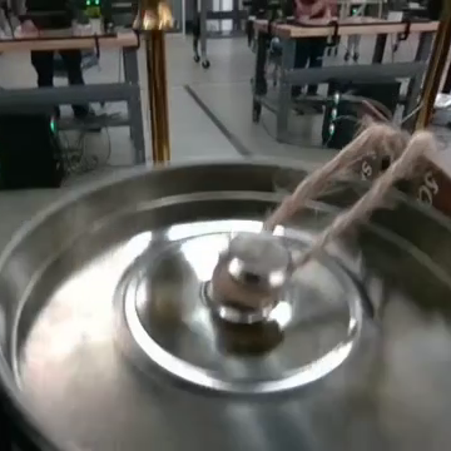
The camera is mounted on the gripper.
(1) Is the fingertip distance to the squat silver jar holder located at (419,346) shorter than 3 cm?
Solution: no
